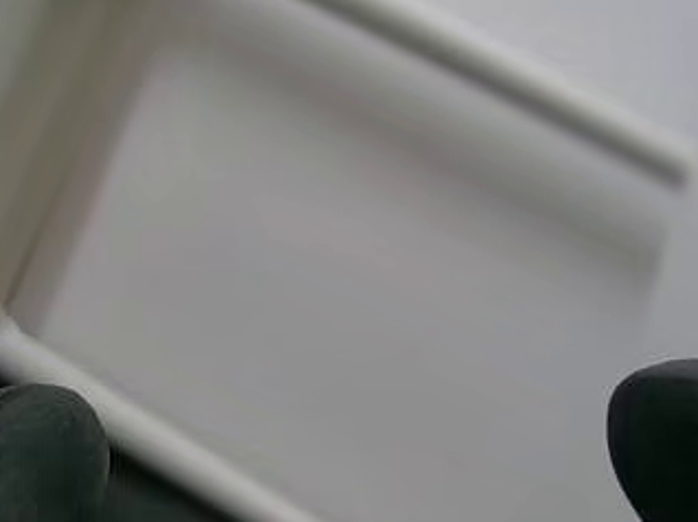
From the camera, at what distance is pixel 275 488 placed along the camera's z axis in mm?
632

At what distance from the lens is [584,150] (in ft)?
1.91

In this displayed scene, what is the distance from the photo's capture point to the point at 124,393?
2.169ft

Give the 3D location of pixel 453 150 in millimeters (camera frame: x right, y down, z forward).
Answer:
(68, -73, 603)

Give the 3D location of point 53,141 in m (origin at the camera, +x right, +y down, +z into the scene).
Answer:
(-0.190, -0.077, 0.564)

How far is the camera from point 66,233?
62.9 cm

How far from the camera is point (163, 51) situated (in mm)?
630

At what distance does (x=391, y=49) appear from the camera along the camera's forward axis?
1.990 ft

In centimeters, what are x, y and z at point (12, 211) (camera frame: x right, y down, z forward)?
(-21.6, -3.2, 55.7)

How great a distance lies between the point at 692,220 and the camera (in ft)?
1.88

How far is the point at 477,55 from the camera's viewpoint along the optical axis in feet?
1.82

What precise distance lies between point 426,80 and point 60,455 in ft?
1.79

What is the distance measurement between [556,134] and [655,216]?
0.08m

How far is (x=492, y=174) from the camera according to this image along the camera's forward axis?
1.962 feet
